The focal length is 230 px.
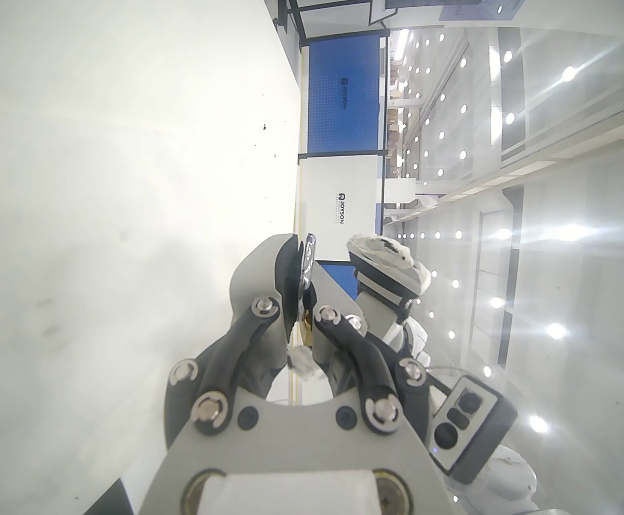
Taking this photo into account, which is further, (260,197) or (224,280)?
(260,197)

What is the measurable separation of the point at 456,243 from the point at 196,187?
6171 millimetres

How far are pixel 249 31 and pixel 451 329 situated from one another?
6478mm

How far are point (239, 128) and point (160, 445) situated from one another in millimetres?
395

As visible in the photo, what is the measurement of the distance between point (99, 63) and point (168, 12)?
10.1 centimetres

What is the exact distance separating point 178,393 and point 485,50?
6.219 m

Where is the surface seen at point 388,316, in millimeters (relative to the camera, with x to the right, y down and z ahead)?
(77, 54, 209)

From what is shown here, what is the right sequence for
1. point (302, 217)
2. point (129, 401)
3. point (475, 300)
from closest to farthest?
1. point (129, 401)
2. point (302, 217)
3. point (475, 300)

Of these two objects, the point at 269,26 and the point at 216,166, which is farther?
the point at 269,26

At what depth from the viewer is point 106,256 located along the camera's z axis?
157 mm

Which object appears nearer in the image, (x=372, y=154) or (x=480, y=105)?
(x=372, y=154)

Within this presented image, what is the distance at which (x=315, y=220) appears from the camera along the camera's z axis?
3175 millimetres

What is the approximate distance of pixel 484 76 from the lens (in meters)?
3.881

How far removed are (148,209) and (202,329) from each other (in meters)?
0.158

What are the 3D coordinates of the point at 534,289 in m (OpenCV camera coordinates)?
(3.587, 0.500, 3.400)

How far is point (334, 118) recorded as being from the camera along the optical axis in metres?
2.798

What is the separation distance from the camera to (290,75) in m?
0.539

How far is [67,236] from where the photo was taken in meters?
0.131

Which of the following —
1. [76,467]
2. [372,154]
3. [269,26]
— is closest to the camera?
[76,467]

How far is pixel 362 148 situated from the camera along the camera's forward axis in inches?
112.37

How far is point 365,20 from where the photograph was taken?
2127mm

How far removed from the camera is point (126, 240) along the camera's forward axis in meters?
0.173

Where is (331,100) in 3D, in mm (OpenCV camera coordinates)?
(336, -1872, 2726)
